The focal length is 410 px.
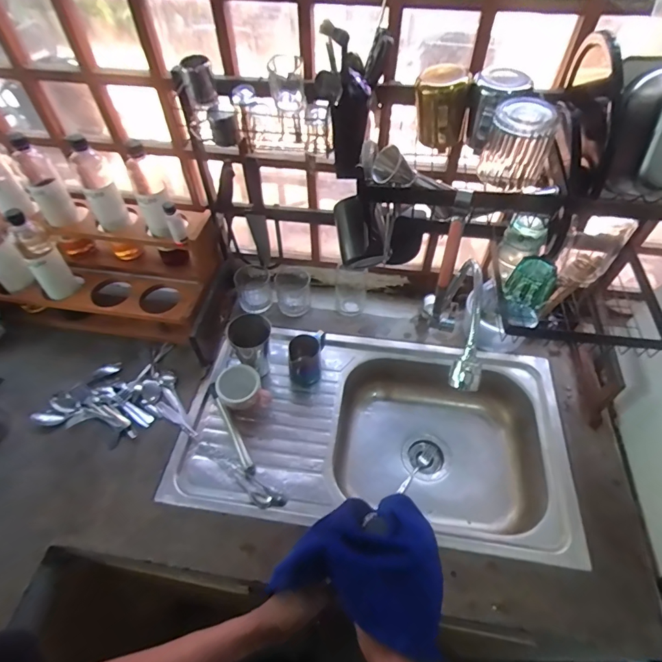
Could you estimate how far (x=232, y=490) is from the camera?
2.560 feet

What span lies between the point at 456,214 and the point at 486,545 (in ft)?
1.841

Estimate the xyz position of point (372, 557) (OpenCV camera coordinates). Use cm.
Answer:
(4.4, 23.9, 43.7)

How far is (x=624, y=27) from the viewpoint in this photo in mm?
563

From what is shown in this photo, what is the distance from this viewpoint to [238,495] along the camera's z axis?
772mm

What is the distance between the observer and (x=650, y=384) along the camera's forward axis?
2.496 ft

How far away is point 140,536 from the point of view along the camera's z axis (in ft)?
2.395

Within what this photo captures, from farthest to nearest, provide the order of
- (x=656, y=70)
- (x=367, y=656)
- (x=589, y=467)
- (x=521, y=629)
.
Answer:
1. (x=589, y=467)
2. (x=521, y=629)
3. (x=656, y=70)
4. (x=367, y=656)

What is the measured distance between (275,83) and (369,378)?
0.635m

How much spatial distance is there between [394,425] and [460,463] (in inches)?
7.50

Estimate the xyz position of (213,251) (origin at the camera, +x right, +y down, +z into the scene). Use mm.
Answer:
(-278, -187, 980)

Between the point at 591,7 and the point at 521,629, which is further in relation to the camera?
the point at 521,629

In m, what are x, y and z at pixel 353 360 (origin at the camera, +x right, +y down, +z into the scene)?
(0.052, 0.069, 0.962)

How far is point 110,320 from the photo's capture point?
3.165 feet

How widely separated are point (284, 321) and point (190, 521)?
48.8cm

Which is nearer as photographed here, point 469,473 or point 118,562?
point 118,562

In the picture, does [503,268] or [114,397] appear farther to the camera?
[114,397]

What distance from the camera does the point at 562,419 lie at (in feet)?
2.801

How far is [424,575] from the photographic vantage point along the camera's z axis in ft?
1.427

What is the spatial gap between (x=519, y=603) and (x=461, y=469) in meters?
0.382

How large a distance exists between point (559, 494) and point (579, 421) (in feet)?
0.536

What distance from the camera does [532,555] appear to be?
27.31 inches

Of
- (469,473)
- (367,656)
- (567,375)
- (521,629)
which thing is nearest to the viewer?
(367,656)
